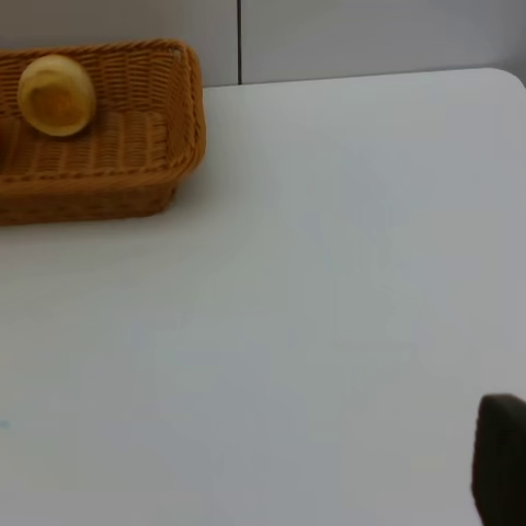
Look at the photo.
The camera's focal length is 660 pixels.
[INFO] measured fingertip distance to the tan basket at (111, 186): 15 in.
